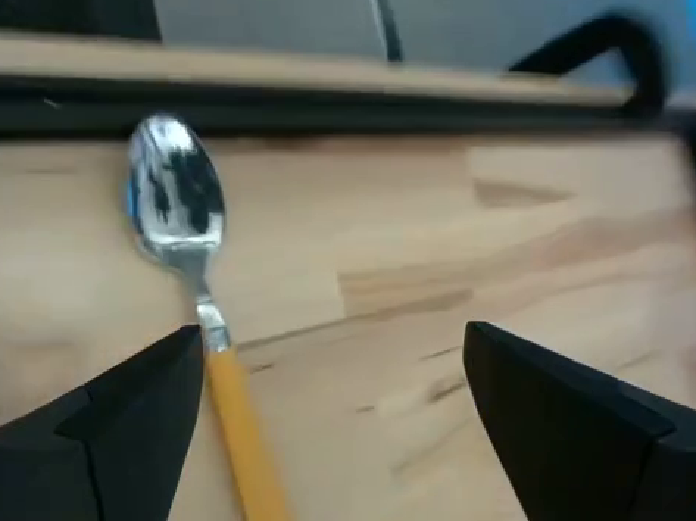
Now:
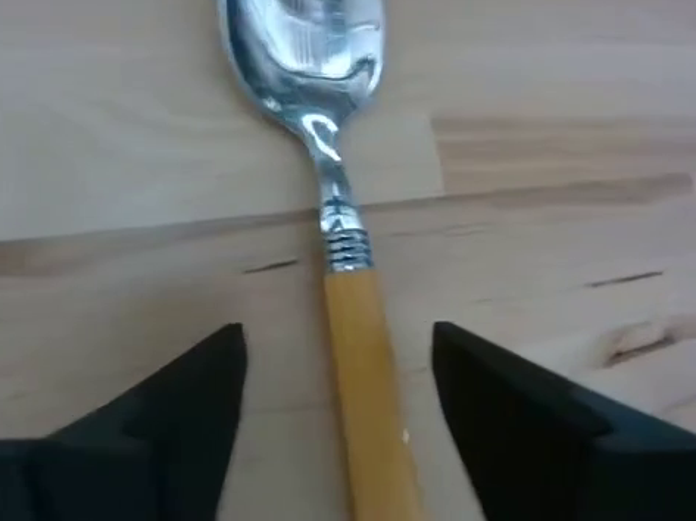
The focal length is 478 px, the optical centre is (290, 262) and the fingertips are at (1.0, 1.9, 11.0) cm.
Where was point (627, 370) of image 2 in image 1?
[443, 403]
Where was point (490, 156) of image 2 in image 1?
[370, 291]
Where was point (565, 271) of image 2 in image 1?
[409, 352]
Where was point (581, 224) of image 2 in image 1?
[417, 324]
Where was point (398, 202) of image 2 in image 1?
[327, 323]
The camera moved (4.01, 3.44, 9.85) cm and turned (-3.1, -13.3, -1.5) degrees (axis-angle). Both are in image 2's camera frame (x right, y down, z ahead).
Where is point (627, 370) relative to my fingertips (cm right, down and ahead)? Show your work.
In image 1: (443, 403)
Lens distortion: small
With the camera's turn undone = (443, 403) rotated by (3.1, 13.3, 1.5) degrees = (570, 395)
Disparity in x = 570 − 627 = -57 px
Pixels from centre = 570 − 290 = 280 px
Depth = (focal length × move right − pixels from centre × move ahead) / disparity = (478 × 4.01 − 280 × 9.85) / (-57) = (1916.78 − 2758) / (-57) = -841.22 / (-57) = 14.8 cm
Right of the camera ≈ 10.6 cm
Down from the camera ≈ 3.4 cm
Offset = (right, down, depth) − fingertips = (10.6, 3.4, 14.8) − (1.0, 1.9, 11.0) = (9.6, 1.5, 3.8) cm
Between the fingers? no
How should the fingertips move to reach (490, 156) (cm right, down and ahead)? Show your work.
In image 1: (370, 291)
Lens distortion: small
With the camera's turn undone = (370, 291) rotated by (3.1, 13.3, 1.5) degrees = (490, 270)
Disparity in y = 270 − 156 = 114 px
Pixels from centre = 270 − 262 = 8 px
Depth = (focal length × move down − pixels from centre × move ahead) / disparity = (478 × 3.44 − 8 × 9.85) / 114 = (1644.32 − 78.8) / 114 = 1565.52 / 114 = 13.7 cm
Right of the camera = (x − centre x) × depth / focal length = (490 − 290) × 13.7 / 478 = 5.7 cm
Down from the camera = (y − centre y) × depth / focal length = (156 − 262) × 13.7 / 478 = -3.0 cm
Offset = (right, down, depth) − fingertips = (5.7, -3.0, 13.7) − (1.0, 1.9, 11.0) = (4.7, -4.9, 2.7) cm
Between the fingers? no
